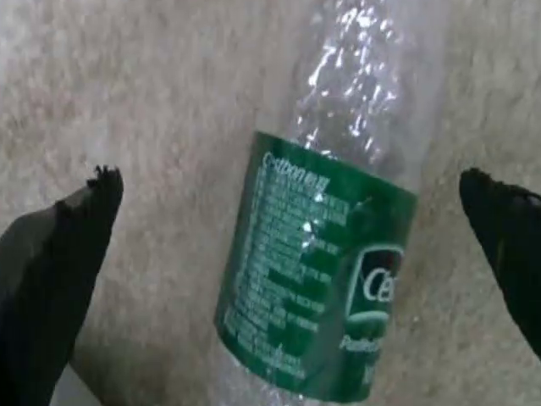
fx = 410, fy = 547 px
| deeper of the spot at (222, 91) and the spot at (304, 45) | The spot at (222, 91). |
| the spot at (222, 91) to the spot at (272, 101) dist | 0.023m. |
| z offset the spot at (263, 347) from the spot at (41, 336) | 0.045m. |
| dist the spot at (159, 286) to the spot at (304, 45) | 0.109m. |
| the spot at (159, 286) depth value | 0.196m. |
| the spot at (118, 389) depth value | 0.205m. |
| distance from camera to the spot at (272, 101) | 0.179m. |
